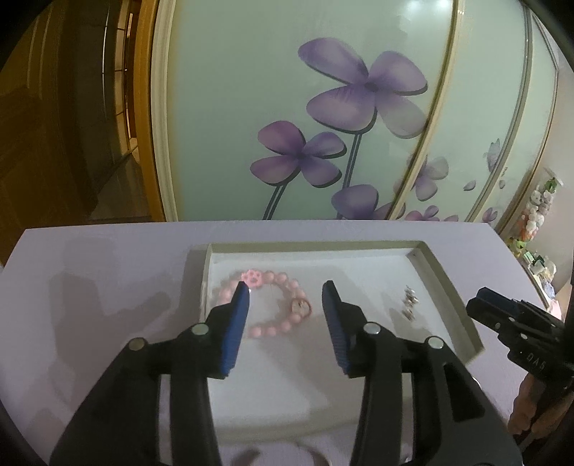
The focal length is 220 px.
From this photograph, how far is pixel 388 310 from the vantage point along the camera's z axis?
0.220 m

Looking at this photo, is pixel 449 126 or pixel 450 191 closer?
pixel 449 126

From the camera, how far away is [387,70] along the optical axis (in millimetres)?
437

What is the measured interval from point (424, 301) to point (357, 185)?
53.6cm

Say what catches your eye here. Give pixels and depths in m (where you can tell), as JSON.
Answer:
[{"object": "pink bead bracelet", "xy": [283, 307]}, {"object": "shallow white tray", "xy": [449, 289], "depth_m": 0.228}]

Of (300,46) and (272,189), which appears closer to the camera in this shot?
(300,46)

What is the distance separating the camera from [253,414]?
0.417 feet

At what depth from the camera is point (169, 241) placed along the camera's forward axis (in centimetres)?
24.5

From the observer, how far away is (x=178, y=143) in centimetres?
49.0

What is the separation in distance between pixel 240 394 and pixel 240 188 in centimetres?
56.4

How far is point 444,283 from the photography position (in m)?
0.238

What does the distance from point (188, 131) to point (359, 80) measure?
465 mm

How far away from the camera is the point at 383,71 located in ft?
1.435

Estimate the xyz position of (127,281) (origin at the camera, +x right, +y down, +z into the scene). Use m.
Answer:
(-0.175, 0.052, 0.192)

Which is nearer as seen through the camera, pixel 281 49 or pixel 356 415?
pixel 356 415

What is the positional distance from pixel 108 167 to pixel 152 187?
1.780 metres

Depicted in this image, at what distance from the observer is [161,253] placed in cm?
23.0

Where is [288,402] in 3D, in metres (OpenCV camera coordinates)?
(0.002, 0.136, 0.139)
